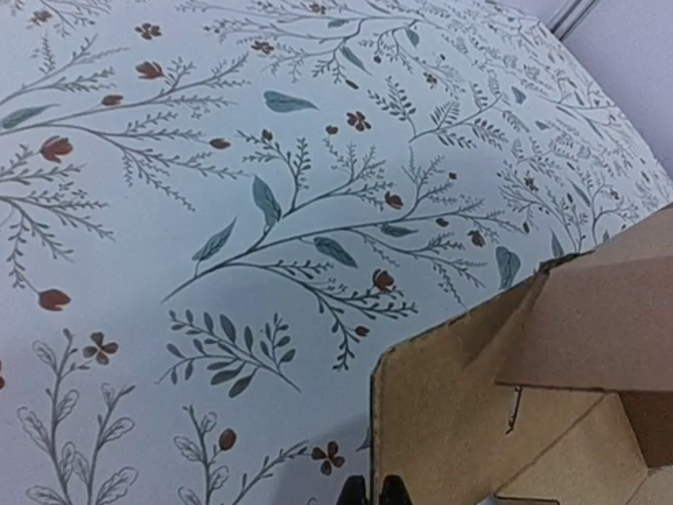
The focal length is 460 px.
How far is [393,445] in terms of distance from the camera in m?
0.11

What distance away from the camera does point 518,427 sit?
153mm

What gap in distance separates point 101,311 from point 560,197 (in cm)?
32.5

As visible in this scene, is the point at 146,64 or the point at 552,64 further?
the point at 552,64

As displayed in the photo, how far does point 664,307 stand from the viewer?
91 mm

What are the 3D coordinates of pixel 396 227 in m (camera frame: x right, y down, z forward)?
(0.031, -0.013, 0.242)

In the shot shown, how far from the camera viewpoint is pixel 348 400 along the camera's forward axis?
0.18m

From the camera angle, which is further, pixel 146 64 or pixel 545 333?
pixel 146 64

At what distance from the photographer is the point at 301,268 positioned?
0.20 meters

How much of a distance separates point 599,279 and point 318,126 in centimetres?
18.7

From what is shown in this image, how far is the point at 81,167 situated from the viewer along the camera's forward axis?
0.18m

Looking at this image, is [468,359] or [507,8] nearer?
[468,359]

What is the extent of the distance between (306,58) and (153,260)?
0.18m

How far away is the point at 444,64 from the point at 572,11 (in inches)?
17.31

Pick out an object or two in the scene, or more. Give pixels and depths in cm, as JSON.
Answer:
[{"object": "box", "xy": [486, 401], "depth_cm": 13.1}]

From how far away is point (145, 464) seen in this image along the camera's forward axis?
0.14 m

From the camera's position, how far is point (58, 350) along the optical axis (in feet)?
0.47

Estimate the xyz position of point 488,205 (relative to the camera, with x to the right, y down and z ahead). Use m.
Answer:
(0.097, -0.030, 0.286)
